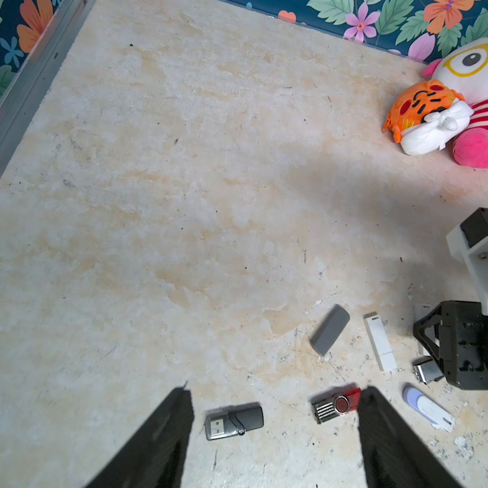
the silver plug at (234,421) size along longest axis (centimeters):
5.4
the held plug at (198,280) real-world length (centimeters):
Not in this picture.
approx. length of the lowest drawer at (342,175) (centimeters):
Not found.
